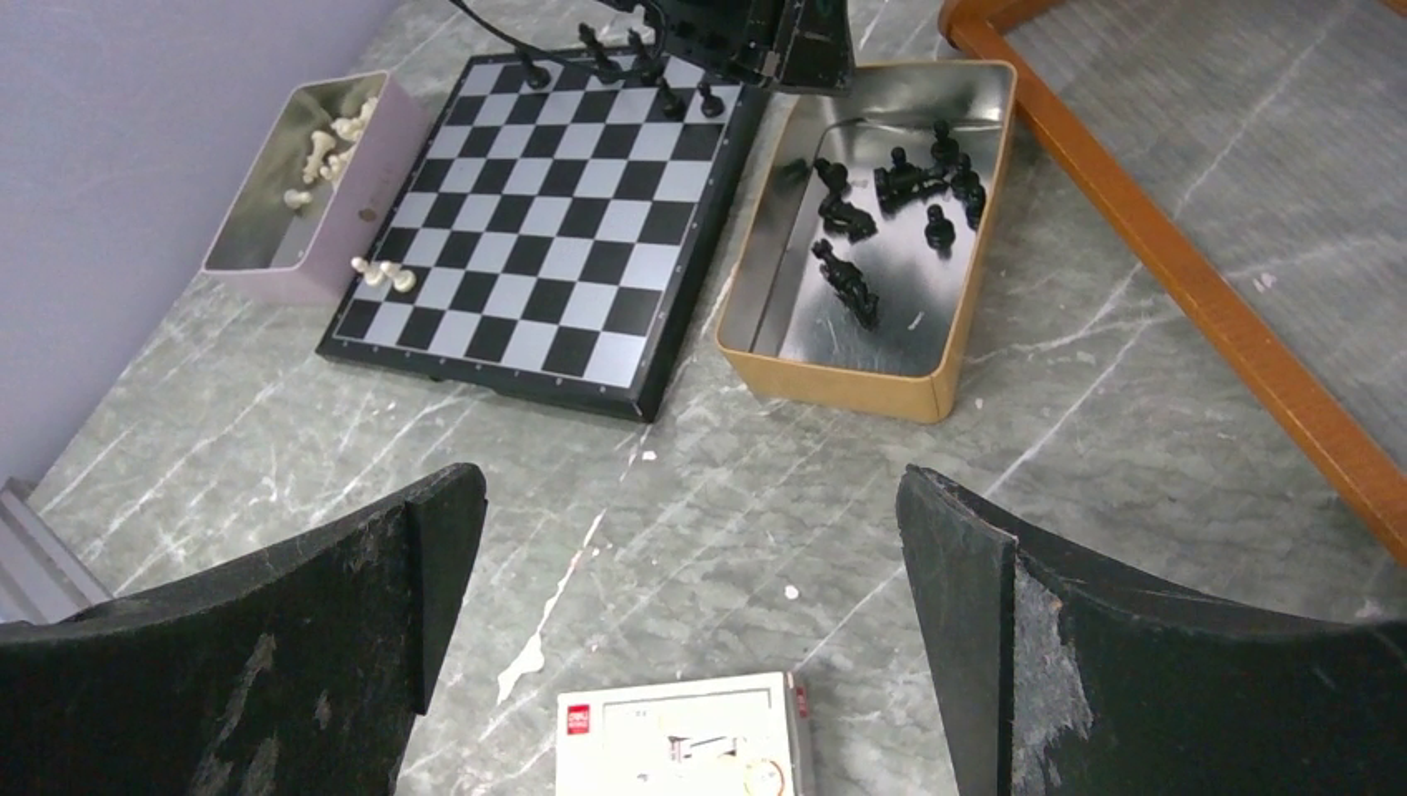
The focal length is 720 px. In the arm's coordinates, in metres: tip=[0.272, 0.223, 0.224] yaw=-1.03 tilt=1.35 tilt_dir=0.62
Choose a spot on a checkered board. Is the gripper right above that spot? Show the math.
Checkered board: pixel (559, 214)
Spot straight below the gripper: (860, 634)
Offset right in the picture ~ -0.175 m
Offset up in the picture ~ 0.278 m
Picture right, in the arm's axes = (cos(yaw), sin(yaw)) = (cos(-1.03), sin(-1.03)) = (0.515, -0.857)
Picture up, in the arm's axes = (-sin(yaw), cos(yaw)) = (0.857, 0.515)
Move = offset right * picture right + offset up * picture up = -0.175 * (0.515, -0.857) + 0.278 * (0.857, 0.515) = (0.148, 0.293) m
New position = tip + move = (0.272, 0.223) + (0.148, 0.293) = (0.420, 0.516) m
Distance to move = sqrt(0.148**2 + 0.293**2) = 0.328 m
Lined up (within 0.02 m)? 0.328 >= 0.02, so no
